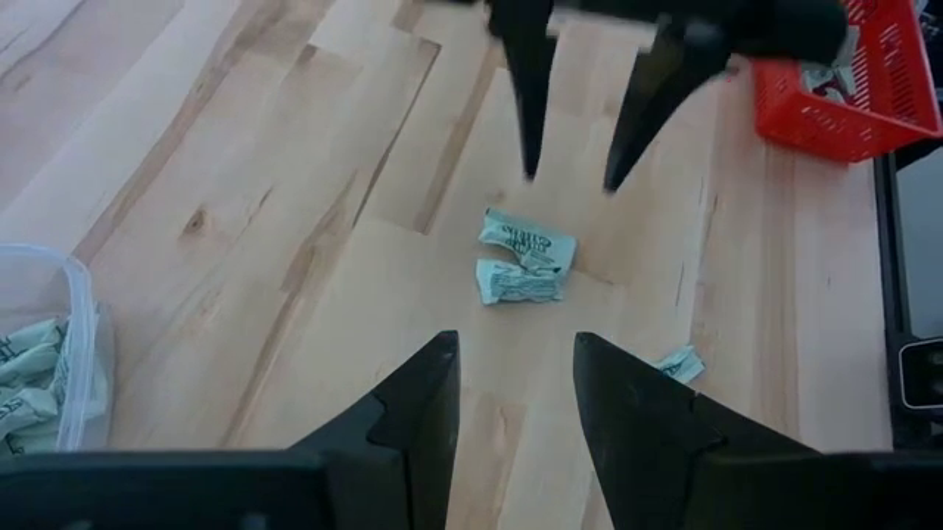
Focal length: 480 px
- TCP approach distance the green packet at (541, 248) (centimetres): 19
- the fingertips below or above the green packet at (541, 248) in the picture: below
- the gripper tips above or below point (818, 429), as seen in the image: above
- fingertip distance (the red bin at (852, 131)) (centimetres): 38
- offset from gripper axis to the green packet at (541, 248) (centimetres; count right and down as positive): [+3, +4]
